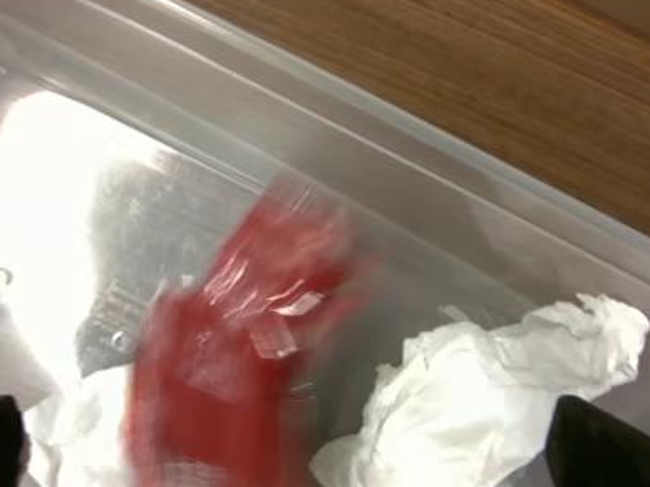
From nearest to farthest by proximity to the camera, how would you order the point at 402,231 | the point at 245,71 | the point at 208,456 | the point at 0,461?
the point at 0,461 < the point at 245,71 < the point at 208,456 < the point at 402,231

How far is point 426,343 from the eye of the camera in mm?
205

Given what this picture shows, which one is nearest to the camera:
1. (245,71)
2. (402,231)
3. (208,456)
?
(245,71)

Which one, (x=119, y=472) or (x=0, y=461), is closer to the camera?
(x=0, y=461)

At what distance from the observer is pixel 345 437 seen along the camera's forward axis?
0.21 meters

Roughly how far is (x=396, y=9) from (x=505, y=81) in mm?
62

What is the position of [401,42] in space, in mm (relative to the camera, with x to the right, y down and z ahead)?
(35, -94, 256)

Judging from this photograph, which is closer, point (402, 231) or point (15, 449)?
point (15, 449)

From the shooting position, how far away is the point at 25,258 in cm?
21.6

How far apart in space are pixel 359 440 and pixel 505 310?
8.5 centimetres

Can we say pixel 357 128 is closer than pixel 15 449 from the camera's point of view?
No

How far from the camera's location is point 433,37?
0.26 m

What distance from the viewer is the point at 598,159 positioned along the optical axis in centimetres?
26.0

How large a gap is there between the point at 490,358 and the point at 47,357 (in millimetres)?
169

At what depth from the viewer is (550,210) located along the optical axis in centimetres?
14.1

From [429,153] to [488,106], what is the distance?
132 mm

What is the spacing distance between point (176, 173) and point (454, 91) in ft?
0.44

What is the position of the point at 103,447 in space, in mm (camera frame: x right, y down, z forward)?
(-78, 72, 188)

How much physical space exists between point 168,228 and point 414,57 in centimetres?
13.8

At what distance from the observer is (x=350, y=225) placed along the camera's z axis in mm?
233

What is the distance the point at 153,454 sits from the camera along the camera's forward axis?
18.2 centimetres

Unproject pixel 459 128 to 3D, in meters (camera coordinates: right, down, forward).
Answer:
(0.061, -0.053, 0.253)

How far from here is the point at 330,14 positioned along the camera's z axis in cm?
25.3
